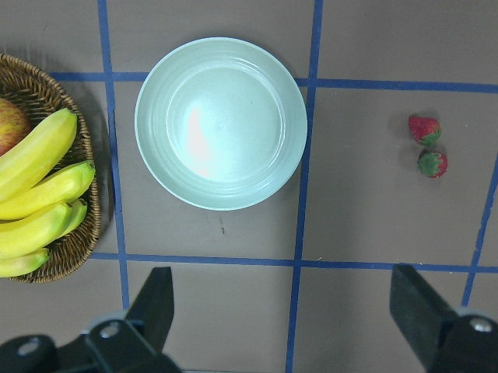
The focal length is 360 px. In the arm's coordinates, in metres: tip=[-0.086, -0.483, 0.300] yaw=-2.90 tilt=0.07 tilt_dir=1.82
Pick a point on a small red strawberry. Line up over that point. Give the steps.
Small red strawberry: pixel (424, 128)
Where the gripper would land: (269, 151)
Gap right in the picture ~ 0.175 m
Gap up in the picture ~ 0.027 m
Picture right, in the arm's axes = (cos(yaw), sin(yaw)) = (cos(-2.90), sin(-2.90)) = (-0.971, -0.239)
Picture up, in the arm's axes = (-sin(yaw), cos(yaw)) = (0.239, -0.971)
Move = gap right * picture right + gap up * picture up = 0.175 * (-0.971, -0.239) + 0.027 * (0.239, -0.971) = (-0.163, -0.068) m
New position = tip + move = (-0.086, -0.483) + (-0.163, -0.068) = (-0.249, -0.551) m
Length of the move = sqrt((-0.163)**2 + (-0.068)**2) = 0.177 m
Lined up before moving (within 0.02 m)? 0.177 >= 0.02, so no
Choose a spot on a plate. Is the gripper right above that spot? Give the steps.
Plate: pixel (222, 123)
Where the gripper would land: (269, 151)
Gap right in the picture ~ -0.056 m
Gap up in the picture ~ 0.034 m
Picture right, in the arm's axes = (cos(yaw), sin(yaw)) = (cos(-2.90), sin(-2.90)) = (-0.971, -0.239)
Picture up, in the arm's axes = (-sin(yaw), cos(yaw)) = (0.239, -0.971)
Move = gap right * picture right + gap up * picture up = -0.056 * (-0.971, -0.239) + 0.034 * (0.239, -0.971) = (0.063, -0.020) m
New position = tip + move = (-0.086, -0.483) + (0.063, -0.020) = (-0.023, -0.503) m
Length of the move = sqrt(0.063**2 + (-0.020)**2) = 0.066 m
Lined up (within 0.02 m)? 0.066 >= 0.02, so no
